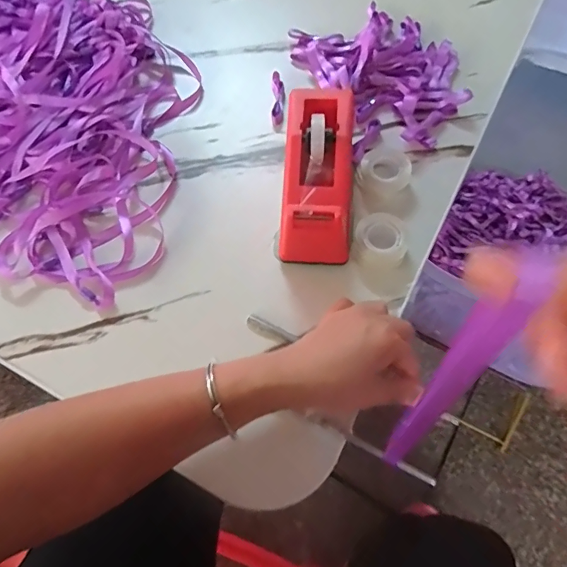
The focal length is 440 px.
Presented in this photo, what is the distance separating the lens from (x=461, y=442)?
1.020 meters

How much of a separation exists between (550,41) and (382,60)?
4.095 ft

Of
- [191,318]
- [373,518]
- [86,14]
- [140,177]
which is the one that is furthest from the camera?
[373,518]

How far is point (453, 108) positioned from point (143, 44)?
1.182ft

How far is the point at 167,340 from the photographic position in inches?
15.11

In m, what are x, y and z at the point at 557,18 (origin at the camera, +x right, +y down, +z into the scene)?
(0.828, -0.799, 1.335)

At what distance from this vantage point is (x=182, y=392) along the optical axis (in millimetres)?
277

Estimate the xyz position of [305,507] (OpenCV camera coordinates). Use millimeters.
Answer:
(48, 496, 983)

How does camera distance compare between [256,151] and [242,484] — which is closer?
[242,484]

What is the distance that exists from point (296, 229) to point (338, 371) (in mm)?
120

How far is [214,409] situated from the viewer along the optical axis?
27.3 centimetres

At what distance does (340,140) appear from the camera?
38.1 cm

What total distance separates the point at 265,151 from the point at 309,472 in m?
0.312

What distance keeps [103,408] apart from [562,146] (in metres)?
1.442

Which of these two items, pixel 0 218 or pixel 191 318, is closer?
pixel 191 318

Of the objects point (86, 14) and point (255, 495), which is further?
point (86, 14)

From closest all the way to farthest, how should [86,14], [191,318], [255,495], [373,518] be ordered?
[255,495] → [191,318] → [86,14] → [373,518]

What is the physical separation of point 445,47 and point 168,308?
0.423 meters

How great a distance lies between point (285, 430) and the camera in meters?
0.341

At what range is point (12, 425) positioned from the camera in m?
0.259

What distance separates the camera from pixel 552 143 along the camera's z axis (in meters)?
1.284

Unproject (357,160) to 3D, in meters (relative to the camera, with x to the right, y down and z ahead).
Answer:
(0.072, -0.120, 0.433)

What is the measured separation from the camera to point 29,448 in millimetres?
254
